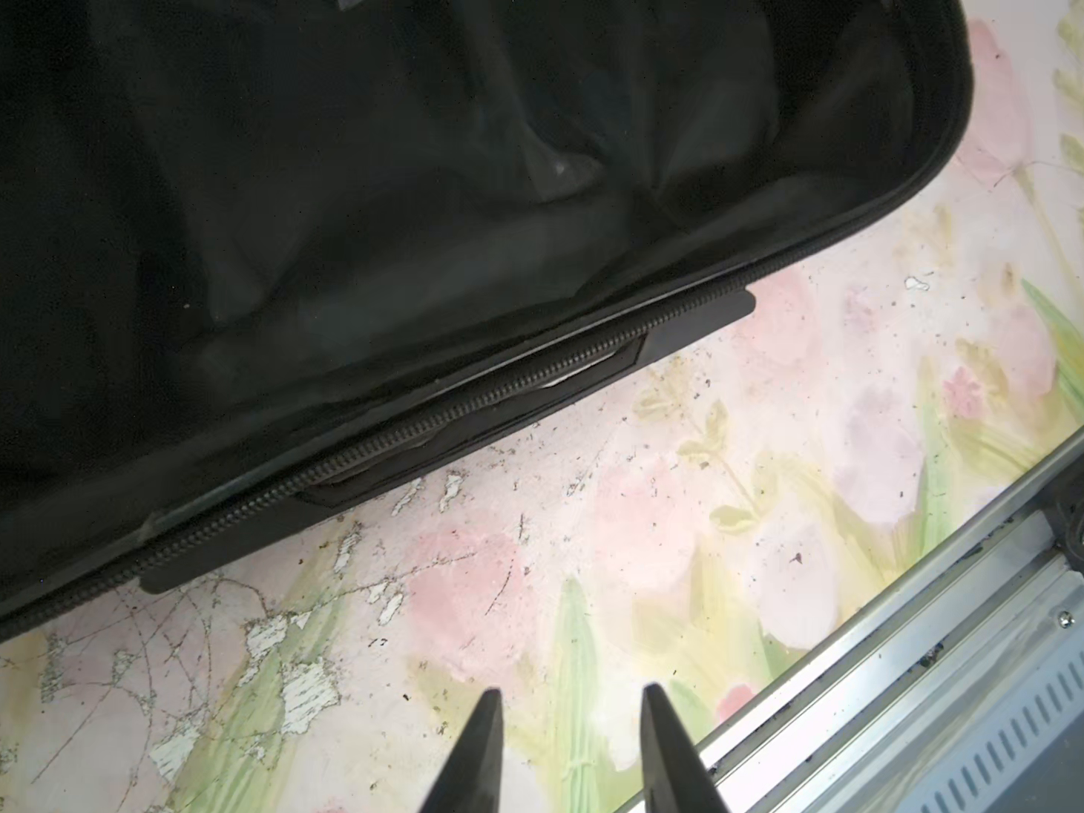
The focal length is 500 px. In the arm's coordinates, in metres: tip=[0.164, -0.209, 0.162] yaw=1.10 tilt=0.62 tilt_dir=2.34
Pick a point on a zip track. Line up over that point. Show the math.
Zip track: at (489, 392)
Where the gripper would land: (505, 583)
Error right in the picture ≈ -0.015 m
Error up in the picture ≈ 0.067 m
Picture right, in the arm's axes = (cos(yaw), sin(yaw)) = (cos(1.10), sin(1.10)) = (0.454, 0.891)
Picture up, in the arm's axes = (-sin(yaw), cos(yaw)) = (-0.891, 0.454)
Move = error right × picture right + error up × picture up = -0.015 × (0.454, 0.891) + 0.067 × (-0.891, 0.454) = (-0.067, 0.017) m
New position = tip + move = (0.164, -0.209) + (-0.067, 0.017) = (0.097, -0.192) m
Length of the move = √((-0.067)² + 0.017²) = 0.069 m
Already lined up (within 0.02 m)? 0.069 ≥ 0.02, so no
